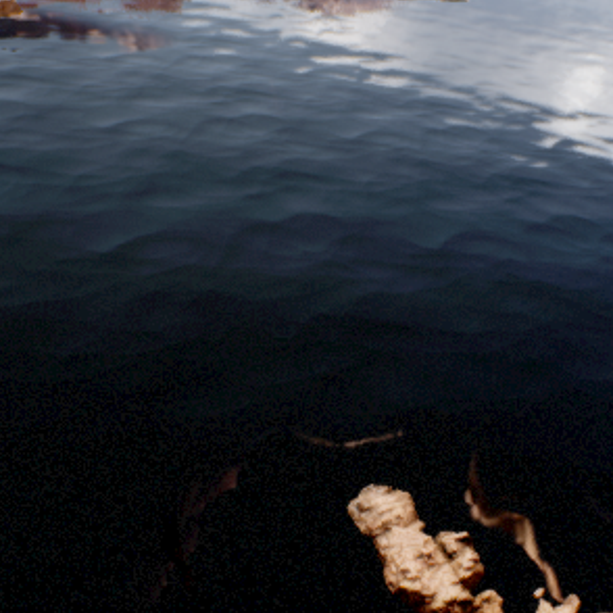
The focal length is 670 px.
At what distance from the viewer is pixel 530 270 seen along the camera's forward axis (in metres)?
42.0

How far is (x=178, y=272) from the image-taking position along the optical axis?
37.4m

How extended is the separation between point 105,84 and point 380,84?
2924 centimetres

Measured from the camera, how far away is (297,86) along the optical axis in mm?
71185

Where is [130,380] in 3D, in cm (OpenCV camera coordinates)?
(-748, 324, 2945)

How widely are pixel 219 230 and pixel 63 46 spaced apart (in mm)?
41649

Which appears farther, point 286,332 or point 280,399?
point 286,332

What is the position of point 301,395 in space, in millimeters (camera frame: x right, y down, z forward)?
(-185, 3953, 29562)

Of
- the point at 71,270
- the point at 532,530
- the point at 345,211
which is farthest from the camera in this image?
the point at 345,211

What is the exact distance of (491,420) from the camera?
2916 cm

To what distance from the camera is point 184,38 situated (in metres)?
82.1

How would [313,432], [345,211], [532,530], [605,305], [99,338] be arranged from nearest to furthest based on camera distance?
[532,530] < [313,432] < [99,338] < [605,305] < [345,211]

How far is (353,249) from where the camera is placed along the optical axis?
138 feet

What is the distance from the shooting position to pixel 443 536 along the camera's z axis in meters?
23.1

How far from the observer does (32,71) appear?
64248 mm

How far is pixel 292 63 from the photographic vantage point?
7892 cm

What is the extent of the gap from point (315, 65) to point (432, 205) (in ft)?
122

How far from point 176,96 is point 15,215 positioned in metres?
26.7

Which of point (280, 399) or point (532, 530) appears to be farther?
point (280, 399)

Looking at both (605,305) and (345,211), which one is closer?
(605,305)

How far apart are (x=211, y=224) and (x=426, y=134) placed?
2868 centimetres

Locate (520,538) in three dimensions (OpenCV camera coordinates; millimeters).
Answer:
(7948, 8640, 23559)

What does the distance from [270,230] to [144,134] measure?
17.5 m
